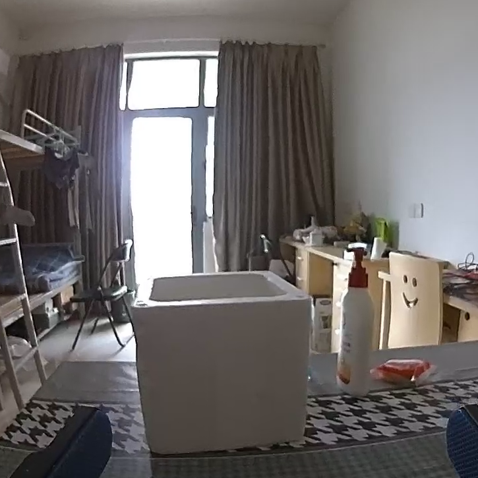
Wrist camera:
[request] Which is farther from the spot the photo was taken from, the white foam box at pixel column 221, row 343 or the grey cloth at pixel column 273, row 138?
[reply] grey cloth
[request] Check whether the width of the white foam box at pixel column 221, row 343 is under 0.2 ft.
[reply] no
